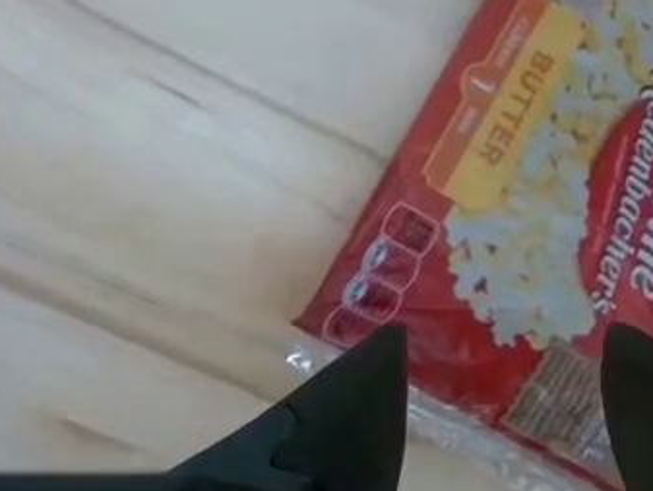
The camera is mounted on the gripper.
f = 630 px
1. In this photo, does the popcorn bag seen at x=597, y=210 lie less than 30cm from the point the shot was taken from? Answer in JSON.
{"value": true}
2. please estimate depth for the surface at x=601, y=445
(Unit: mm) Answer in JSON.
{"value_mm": 162}
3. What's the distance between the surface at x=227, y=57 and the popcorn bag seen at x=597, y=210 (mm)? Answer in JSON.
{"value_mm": 106}
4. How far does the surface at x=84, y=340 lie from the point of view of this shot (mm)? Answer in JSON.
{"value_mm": 170}
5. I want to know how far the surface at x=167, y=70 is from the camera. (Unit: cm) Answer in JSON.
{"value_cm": 17.1}
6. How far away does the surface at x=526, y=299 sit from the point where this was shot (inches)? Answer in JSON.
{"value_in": 6.2}
